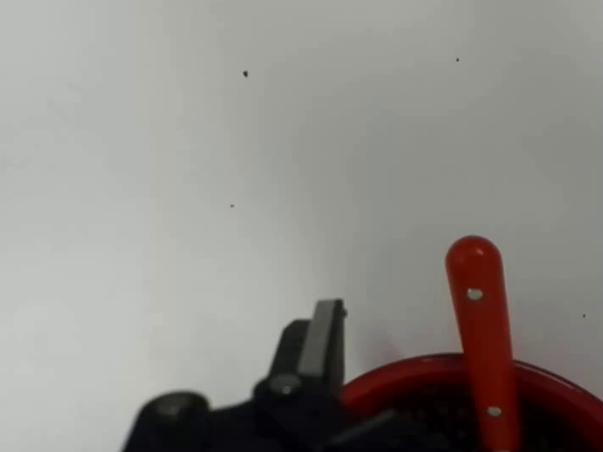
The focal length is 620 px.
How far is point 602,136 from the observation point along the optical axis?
0.251 meters

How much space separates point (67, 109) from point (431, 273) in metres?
0.192

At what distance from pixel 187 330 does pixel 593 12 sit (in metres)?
0.232

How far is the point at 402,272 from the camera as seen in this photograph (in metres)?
0.277

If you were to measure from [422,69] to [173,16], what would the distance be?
4.71 inches

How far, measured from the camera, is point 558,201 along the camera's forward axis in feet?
0.842

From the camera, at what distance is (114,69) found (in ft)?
1.035

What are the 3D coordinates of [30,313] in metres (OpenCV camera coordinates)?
(-0.133, 0.044, 0.331)

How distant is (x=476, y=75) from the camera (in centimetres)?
26.6

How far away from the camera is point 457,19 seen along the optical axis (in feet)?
0.879

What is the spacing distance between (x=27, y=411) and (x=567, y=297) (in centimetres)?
27.0

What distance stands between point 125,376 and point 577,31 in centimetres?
26.3

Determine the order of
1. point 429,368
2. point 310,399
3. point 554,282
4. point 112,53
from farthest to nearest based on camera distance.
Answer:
1. point 112,53
2. point 554,282
3. point 429,368
4. point 310,399

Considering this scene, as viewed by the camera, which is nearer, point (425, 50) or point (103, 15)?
point (425, 50)

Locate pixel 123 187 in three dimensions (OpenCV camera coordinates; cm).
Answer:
(-8.4, -1.8, 31.5)

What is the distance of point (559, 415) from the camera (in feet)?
0.720

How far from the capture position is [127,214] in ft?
1.034

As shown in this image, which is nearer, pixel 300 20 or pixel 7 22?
pixel 300 20

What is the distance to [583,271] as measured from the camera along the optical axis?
0.254m

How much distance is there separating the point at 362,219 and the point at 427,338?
0.062 m

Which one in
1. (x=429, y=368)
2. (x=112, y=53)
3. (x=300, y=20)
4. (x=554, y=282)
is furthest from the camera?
(x=112, y=53)

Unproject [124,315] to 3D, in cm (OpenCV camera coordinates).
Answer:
(-8.5, 4.4, 31.6)

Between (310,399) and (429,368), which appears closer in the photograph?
(310,399)
